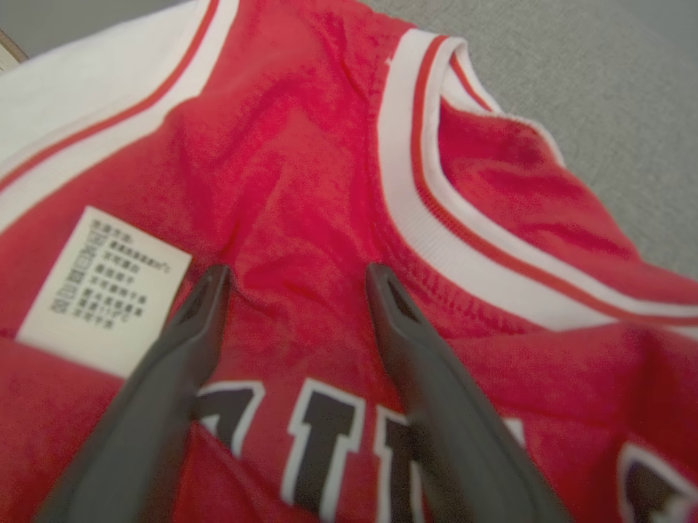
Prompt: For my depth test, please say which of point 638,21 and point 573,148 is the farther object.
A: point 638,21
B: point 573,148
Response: A

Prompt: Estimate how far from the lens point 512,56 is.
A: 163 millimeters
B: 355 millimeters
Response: A

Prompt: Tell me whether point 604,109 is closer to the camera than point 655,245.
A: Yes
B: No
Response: B

